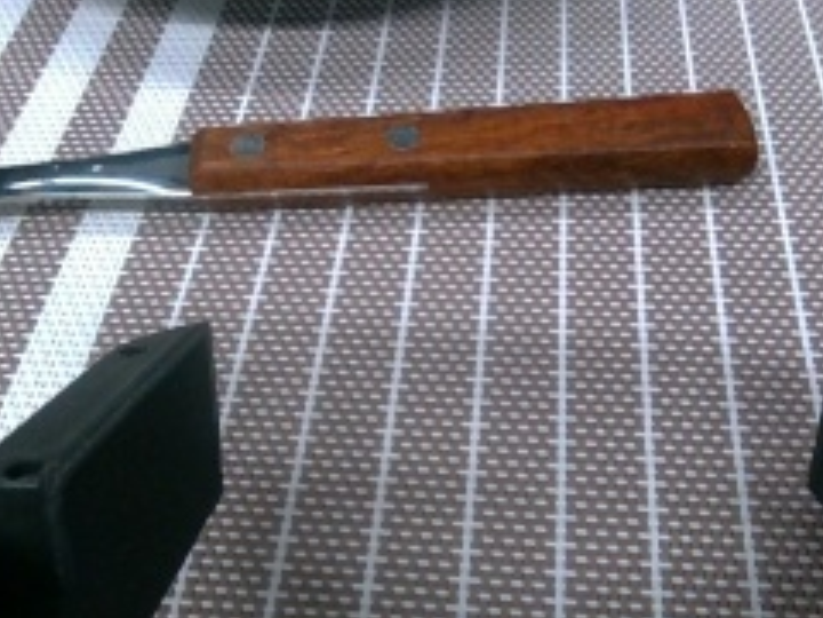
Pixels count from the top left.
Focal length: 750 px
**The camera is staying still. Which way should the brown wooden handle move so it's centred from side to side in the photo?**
left

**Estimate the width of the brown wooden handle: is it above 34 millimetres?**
no

